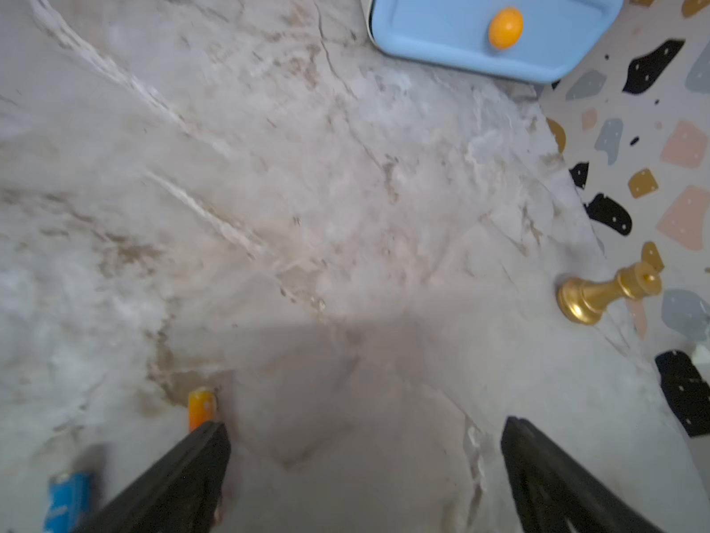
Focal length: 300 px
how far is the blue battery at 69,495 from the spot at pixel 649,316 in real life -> 37.4 centimeters
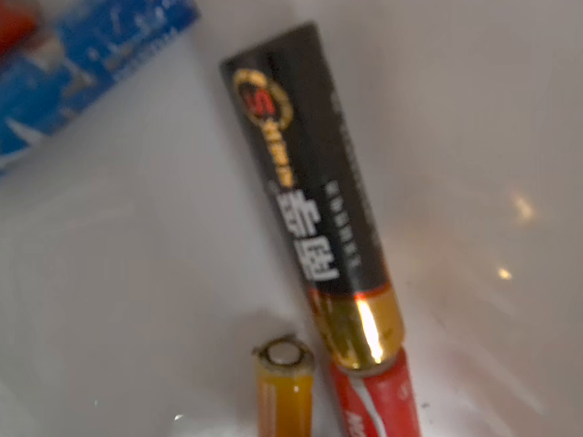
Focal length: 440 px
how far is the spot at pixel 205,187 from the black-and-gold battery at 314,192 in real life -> 1.9 centimeters
